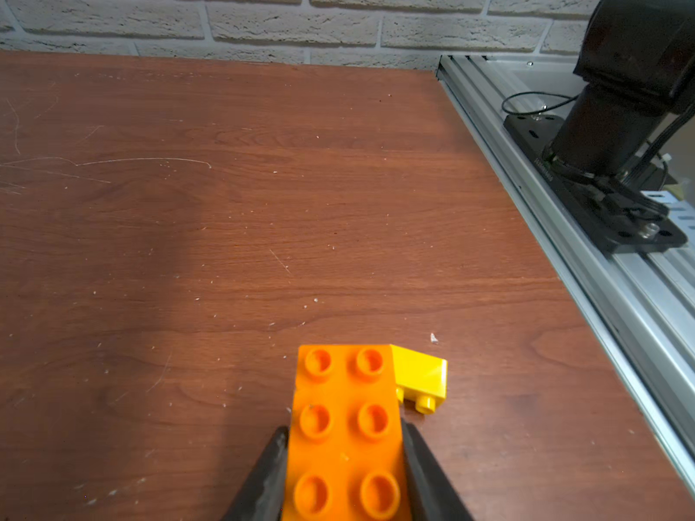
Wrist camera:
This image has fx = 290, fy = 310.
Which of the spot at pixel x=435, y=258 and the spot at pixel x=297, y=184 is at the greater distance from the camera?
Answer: the spot at pixel x=297, y=184
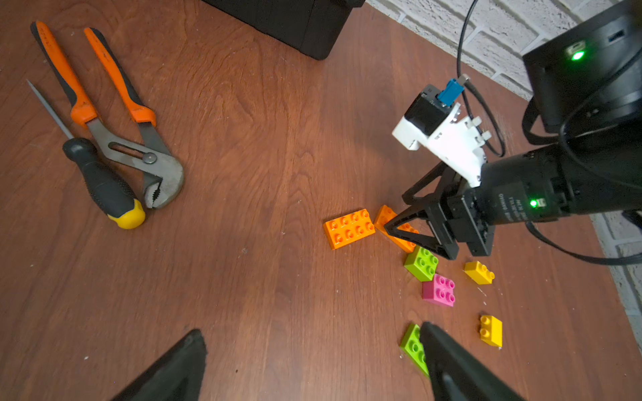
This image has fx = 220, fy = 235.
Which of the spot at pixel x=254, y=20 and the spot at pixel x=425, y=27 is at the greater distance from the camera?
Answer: the spot at pixel x=425, y=27
